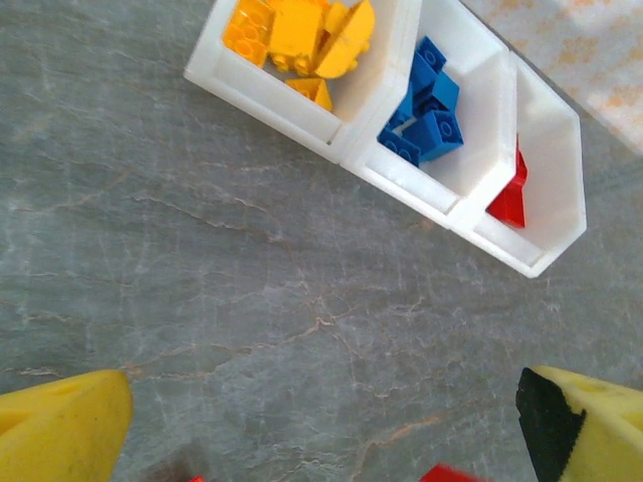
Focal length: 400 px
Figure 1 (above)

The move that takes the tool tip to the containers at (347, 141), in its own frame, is 2 cm right, 1 cm up and 22 cm forward.
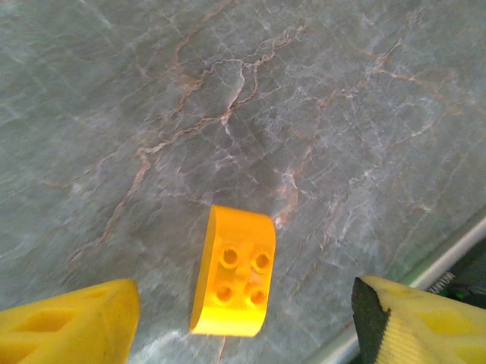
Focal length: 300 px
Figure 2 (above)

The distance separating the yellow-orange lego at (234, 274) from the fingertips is 4 cm.
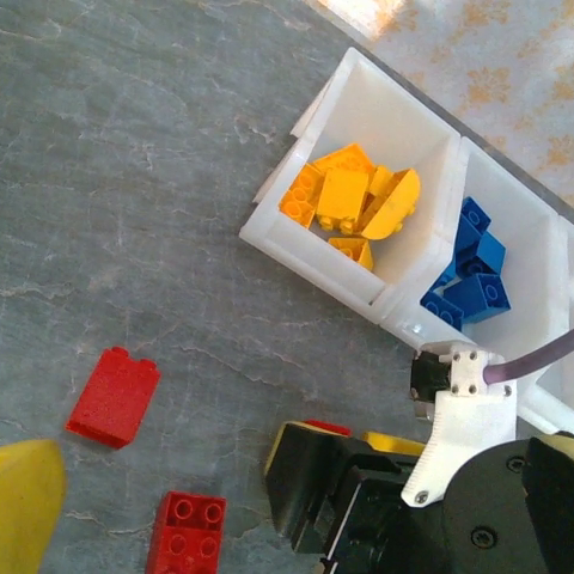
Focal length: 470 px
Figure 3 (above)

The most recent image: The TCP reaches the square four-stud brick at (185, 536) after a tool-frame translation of 5 cm left, 14 cm down and 9 cm forward.
